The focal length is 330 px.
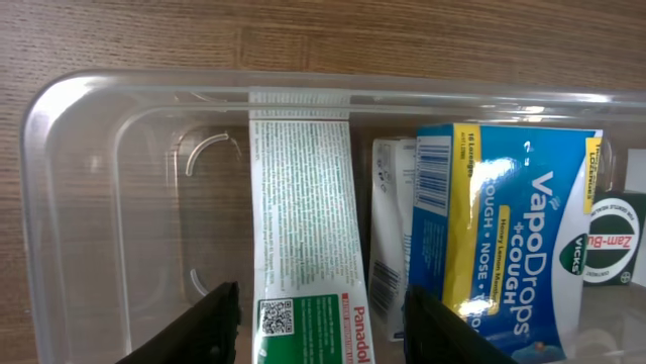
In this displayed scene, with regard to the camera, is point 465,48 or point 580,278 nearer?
point 580,278

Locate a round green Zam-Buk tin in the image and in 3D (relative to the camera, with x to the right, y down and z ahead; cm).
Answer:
[614, 248], at (18.6, 4.2, 20.8)

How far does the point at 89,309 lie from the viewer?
18.3 cm

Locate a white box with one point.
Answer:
(389, 233)

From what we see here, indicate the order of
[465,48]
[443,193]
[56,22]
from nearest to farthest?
[443,193]
[56,22]
[465,48]

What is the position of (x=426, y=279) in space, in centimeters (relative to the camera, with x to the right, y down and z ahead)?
(4.4, 4.2, 14.1)

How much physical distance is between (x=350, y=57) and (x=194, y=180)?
4.51 inches

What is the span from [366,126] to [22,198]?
191mm

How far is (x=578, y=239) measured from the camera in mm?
146

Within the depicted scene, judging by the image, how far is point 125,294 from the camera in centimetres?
18.6

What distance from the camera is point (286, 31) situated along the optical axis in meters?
0.18

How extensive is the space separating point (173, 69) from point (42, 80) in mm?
64

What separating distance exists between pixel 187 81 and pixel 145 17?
3.7 centimetres

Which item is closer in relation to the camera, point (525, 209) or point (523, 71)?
point (525, 209)

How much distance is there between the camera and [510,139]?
0.436 feet

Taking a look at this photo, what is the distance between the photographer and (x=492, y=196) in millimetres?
132

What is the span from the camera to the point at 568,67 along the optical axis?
21.8cm

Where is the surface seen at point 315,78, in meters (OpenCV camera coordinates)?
(-0.005, -0.060, 0.189)

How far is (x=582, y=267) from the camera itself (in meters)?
0.15
